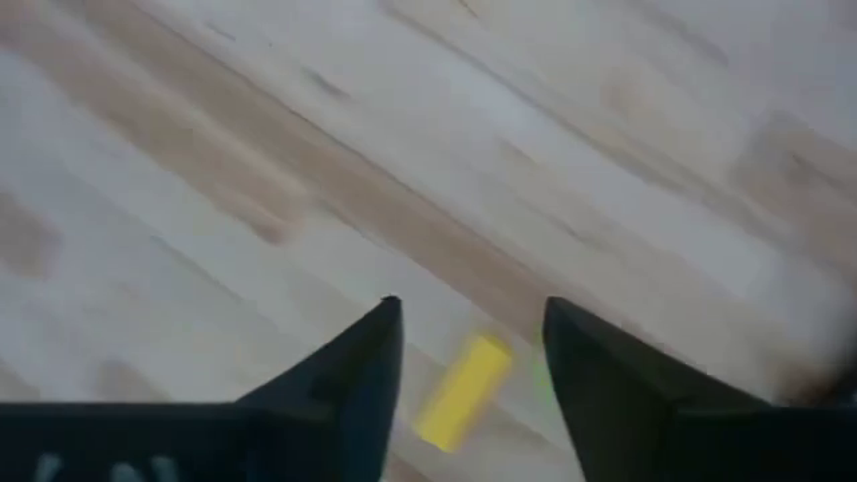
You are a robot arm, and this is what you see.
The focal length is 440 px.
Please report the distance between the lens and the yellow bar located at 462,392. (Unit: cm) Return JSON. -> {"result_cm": 25.4}
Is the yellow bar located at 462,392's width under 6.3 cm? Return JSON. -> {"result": true}
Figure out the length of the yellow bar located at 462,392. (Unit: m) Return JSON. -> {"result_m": 0.076}
